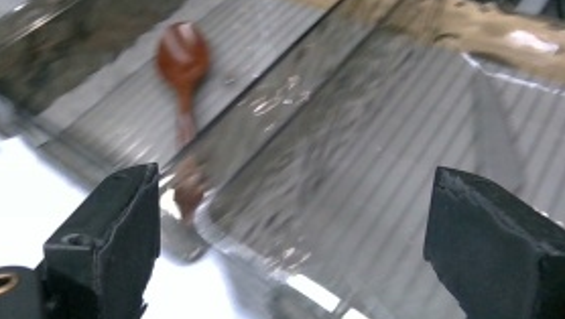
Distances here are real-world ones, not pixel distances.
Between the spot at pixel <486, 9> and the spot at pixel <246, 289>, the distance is 24.9 centimetres.
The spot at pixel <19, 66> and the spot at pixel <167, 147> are 11.0 centimetres apart.
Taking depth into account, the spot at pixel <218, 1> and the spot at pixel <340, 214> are 23.6 centimetres apart.
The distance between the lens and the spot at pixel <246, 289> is 18.9 centimetres.
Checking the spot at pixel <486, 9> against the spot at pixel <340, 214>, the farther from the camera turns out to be the spot at pixel <486, 9>.
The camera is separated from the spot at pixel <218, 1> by 38.5 centimetres.
